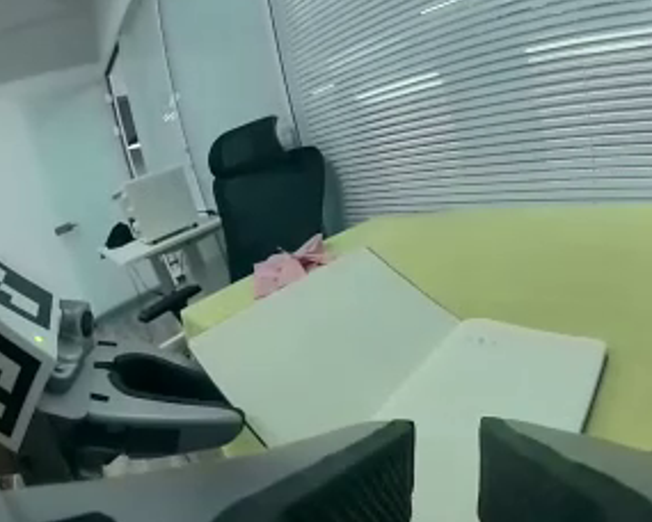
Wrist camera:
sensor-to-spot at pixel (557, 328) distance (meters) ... 0.264
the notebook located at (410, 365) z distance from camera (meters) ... 0.287
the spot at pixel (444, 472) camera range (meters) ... 0.179
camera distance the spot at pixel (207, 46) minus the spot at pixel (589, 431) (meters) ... 1.299
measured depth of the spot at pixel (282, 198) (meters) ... 1.176
